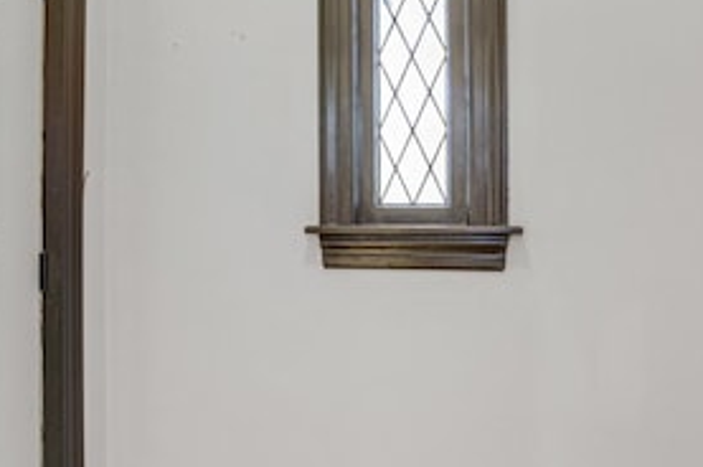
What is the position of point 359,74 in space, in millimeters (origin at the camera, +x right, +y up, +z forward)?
(8, 428, 2049)

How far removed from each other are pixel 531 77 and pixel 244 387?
3.68 feet

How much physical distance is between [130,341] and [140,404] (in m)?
0.19

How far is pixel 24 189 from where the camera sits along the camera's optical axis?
185 centimetres

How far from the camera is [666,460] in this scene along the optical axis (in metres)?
1.91

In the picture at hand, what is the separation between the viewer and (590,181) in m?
1.93

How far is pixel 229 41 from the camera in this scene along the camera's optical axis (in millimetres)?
2114

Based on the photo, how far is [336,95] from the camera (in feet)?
6.66

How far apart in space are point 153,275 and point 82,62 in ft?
2.13

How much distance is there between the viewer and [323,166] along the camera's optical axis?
6.71ft

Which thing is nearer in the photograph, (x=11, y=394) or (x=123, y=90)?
(x=11, y=394)

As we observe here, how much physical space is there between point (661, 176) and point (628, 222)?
13cm

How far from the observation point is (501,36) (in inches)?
76.7

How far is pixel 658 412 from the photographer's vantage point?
191 centimetres

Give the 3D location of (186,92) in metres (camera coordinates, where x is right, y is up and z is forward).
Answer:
(-0.49, 0.41, 2.14)

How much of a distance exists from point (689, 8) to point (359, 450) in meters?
1.34

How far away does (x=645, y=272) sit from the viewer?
1911 millimetres

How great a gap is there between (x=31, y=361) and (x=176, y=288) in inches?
18.3

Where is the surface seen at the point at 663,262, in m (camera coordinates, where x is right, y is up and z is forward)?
(0.71, -0.07, 1.90)

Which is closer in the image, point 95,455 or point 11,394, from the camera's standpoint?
point 11,394
